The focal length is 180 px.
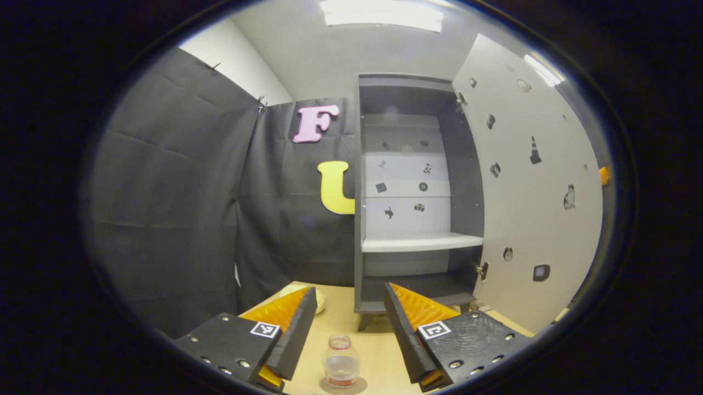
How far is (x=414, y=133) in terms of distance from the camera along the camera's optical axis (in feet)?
2.439

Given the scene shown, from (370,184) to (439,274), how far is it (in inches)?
21.43

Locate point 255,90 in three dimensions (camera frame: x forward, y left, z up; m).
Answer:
(1.533, 1.172, 1.532)

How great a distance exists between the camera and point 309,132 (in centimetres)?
102.9

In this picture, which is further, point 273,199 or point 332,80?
point 332,80

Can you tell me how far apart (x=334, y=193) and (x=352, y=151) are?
0.971 feet

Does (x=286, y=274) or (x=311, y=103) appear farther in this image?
(x=311, y=103)

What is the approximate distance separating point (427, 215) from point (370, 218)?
247mm

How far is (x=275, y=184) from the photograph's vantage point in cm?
97.3

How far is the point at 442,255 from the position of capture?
661mm

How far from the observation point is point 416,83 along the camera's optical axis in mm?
488

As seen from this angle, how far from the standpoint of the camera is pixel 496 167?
1.079 ft

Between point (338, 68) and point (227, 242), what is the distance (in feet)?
8.993

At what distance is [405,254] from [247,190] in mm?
974

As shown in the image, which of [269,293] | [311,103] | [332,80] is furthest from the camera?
[332,80]

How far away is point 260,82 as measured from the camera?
5.236 ft

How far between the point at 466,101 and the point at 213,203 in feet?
4.107

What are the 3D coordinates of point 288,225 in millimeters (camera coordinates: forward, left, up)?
(913, 336, -166)

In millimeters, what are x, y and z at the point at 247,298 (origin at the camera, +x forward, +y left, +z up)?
(809, 648, -715)

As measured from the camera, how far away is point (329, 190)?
0.924m

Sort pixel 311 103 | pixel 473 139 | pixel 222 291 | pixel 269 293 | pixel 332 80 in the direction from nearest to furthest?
pixel 473 139 < pixel 222 291 < pixel 269 293 < pixel 311 103 < pixel 332 80

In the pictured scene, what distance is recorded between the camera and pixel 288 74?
197.3 centimetres
